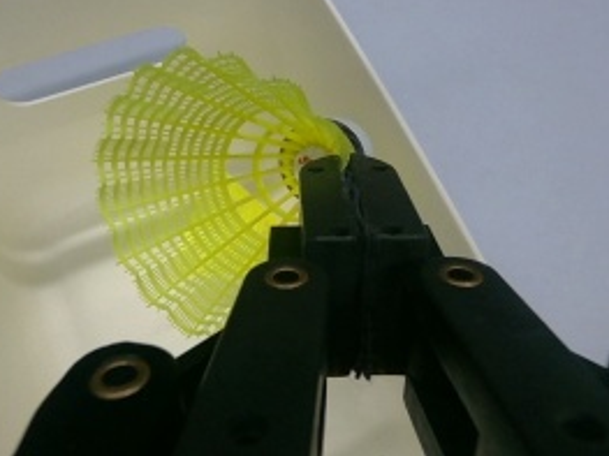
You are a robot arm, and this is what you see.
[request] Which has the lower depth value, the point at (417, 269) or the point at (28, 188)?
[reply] The point at (417, 269) is nearer the lens.
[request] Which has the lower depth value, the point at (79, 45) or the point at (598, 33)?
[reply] The point at (79, 45) is nearer the lens.
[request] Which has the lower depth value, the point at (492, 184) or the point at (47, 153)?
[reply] The point at (47, 153) is nearer the lens.
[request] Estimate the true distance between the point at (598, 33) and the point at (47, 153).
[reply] About 402 mm.
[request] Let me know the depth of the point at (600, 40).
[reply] I'd say 385 mm.
